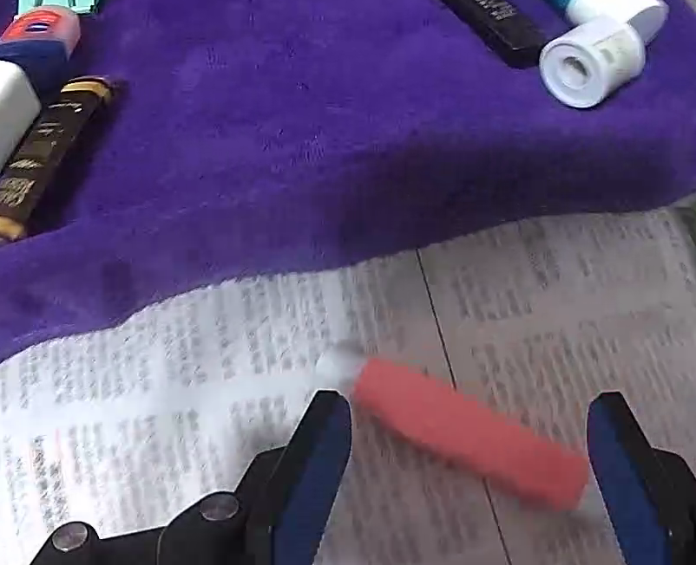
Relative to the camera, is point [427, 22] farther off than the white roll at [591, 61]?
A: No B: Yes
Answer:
B
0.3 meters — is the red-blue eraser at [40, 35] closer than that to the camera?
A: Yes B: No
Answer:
A
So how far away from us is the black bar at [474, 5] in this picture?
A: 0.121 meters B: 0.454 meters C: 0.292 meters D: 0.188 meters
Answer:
D
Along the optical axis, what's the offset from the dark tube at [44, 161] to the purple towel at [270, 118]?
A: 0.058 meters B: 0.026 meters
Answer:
B
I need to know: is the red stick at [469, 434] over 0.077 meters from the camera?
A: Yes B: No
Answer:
A
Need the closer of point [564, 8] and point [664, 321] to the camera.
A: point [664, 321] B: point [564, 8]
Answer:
A
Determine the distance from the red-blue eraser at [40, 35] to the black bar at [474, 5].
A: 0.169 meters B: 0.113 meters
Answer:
A
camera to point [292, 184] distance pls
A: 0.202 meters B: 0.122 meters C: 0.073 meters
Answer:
B
